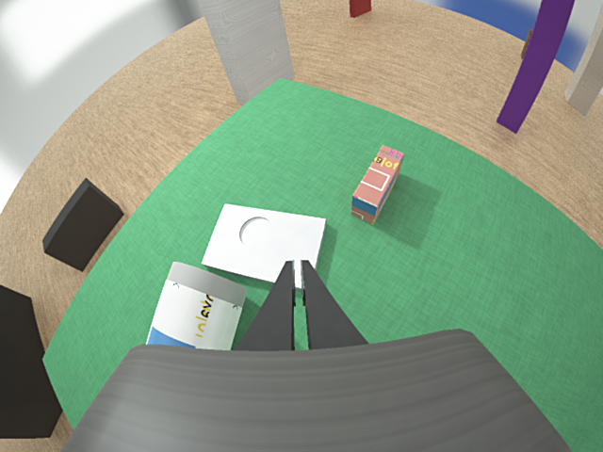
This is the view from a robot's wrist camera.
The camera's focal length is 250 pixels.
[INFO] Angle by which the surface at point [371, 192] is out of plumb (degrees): 90°
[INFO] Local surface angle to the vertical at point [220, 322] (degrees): 28°
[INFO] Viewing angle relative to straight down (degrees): 28°
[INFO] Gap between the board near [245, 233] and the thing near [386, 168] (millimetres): 25 mm
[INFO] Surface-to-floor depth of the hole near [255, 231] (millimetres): 3 mm
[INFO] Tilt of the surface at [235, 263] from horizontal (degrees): 0°
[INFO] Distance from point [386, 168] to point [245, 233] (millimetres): 143 mm
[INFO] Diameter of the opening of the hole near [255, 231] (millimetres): 33 mm
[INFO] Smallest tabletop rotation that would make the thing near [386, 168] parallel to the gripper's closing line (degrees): 54°
